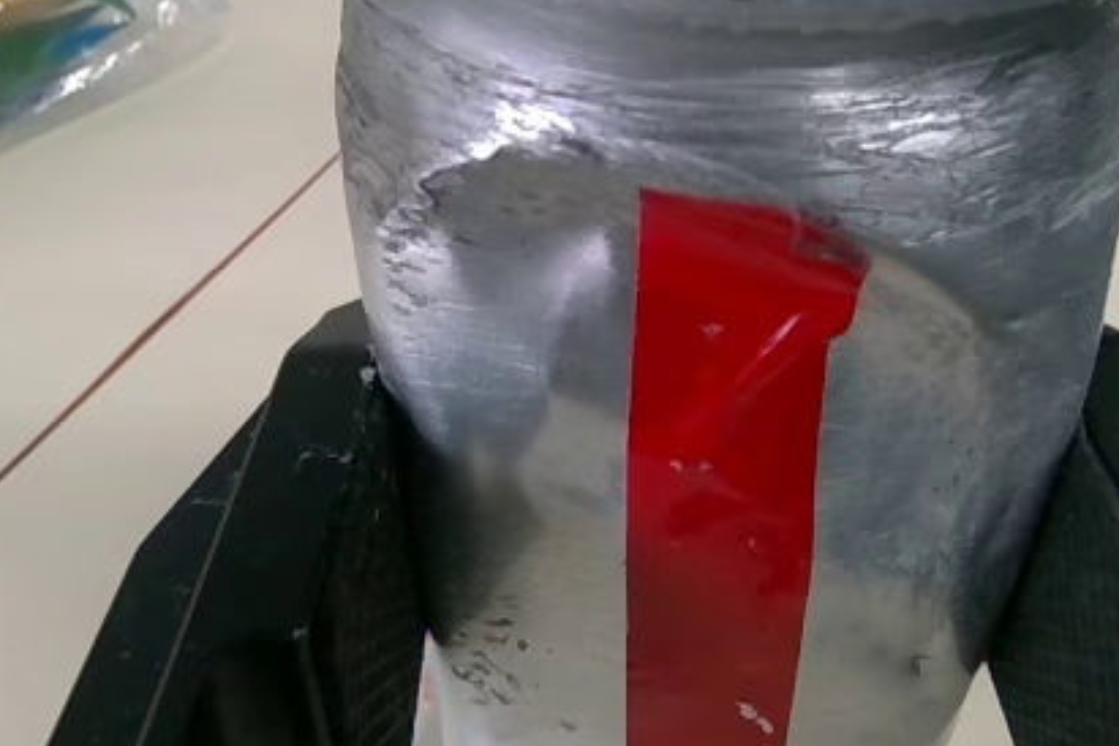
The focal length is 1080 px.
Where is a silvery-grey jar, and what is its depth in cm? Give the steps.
Location: (747, 472)
Edges: (360, 269), (1109, 269)
Size in the image = 1109 - 360 = 749 px
Actual size ≈ 4.6 cm
Distance from the camera = focal length · actual size / size in the image = 1080 · 4.6 / 749 = 6.6 cm
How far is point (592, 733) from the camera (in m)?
0.078
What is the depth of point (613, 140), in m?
0.057
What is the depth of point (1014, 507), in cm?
6.8
